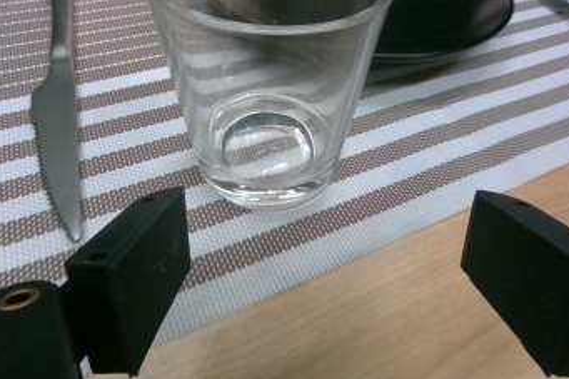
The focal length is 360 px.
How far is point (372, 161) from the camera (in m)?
0.178
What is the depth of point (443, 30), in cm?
21.8
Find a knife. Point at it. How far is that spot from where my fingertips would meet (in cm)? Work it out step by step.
Where the fingertips would meet: at (324, 222), depth ≈ 11.4 cm
Knife: at (54, 102), depth ≈ 18.3 cm
Ahead = object depth - fingertip depth = 18.3 - 11.4 = 6.9 cm
Right of the fingertips ≈ -13.1 cm
Down from the fingertips ≈ -5.6 cm
Total distance = sqrt(ahead^2 + right^2 + down^2) = sqrt(6.9^2 + (-13.1)^2 + (-5.6)^2) = 15.8 cm
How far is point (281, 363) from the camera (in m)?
0.123
